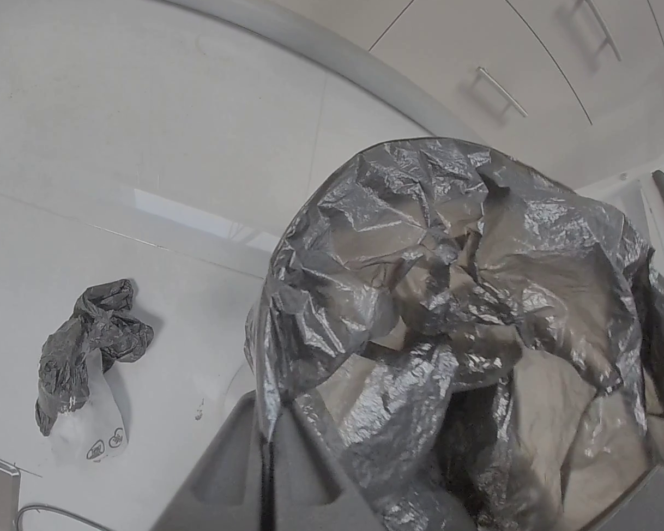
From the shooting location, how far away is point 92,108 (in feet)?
0.837

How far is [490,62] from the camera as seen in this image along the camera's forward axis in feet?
1.339

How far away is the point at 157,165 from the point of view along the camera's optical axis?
11.91 inches

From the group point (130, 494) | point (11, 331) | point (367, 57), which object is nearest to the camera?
point (11, 331)

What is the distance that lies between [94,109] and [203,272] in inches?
10.90

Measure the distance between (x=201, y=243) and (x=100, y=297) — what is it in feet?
0.460

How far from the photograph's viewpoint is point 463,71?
17.28 inches

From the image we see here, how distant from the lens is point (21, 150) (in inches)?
7.64

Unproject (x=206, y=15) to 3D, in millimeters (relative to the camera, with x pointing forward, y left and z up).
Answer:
(379, 209, 476)

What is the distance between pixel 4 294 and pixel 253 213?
1.082 feet

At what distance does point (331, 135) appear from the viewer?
1.580 feet

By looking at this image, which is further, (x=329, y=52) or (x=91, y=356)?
(x=329, y=52)

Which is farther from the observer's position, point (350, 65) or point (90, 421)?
point (350, 65)

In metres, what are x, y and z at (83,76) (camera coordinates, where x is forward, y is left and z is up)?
(0.247, 0.337, 0.274)

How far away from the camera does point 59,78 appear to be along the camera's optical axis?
0.225 m

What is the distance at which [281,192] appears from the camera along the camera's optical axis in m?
0.403

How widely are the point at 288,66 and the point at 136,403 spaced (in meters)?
0.597

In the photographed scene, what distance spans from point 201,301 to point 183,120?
0.843 feet

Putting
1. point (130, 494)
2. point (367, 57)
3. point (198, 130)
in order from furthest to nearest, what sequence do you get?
point (367, 57)
point (198, 130)
point (130, 494)

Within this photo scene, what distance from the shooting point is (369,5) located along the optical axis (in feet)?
1.137

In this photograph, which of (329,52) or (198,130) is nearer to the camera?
(198,130)

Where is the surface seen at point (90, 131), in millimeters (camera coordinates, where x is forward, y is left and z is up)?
(253, 302, 175)

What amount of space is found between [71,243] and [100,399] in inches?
7.04
